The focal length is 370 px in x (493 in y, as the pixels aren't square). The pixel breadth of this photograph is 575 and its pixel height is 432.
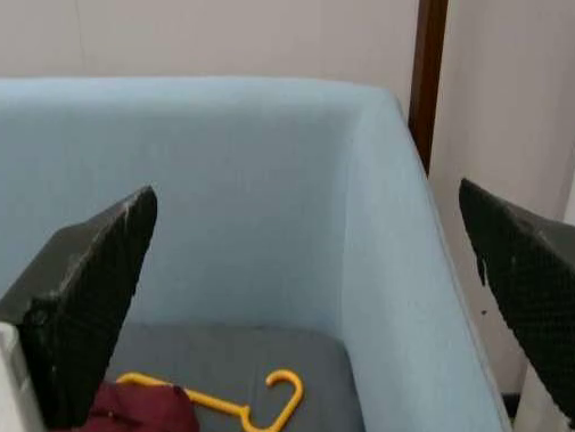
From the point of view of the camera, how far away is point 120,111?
0.360 m

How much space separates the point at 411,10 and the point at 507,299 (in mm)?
408

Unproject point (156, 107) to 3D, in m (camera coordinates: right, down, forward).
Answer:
(-0.131, -0.081, 0.362)

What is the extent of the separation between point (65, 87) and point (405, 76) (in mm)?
390

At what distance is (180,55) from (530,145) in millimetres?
485

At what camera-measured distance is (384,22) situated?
442 mm

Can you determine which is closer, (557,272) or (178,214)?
(557,272)

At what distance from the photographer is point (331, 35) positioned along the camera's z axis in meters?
0.446

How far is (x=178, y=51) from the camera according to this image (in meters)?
0.453

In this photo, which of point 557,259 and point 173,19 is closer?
point 557,259

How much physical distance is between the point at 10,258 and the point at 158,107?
0.709 feet

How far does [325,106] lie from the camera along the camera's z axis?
0.370 m

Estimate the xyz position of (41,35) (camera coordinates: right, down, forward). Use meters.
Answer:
(-0.315, -0.172, 0.452)

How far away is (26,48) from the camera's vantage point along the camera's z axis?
0.455m

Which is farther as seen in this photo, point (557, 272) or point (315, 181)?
point (315, 181)

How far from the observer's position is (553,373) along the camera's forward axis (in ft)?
0.274

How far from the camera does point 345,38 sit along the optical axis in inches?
17.57

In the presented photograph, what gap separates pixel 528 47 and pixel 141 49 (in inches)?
19.63

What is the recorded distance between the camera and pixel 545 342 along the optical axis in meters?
0.085

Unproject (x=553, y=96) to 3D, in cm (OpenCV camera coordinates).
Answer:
(35.8, -12.1, 49.6)

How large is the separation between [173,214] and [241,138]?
0.098m
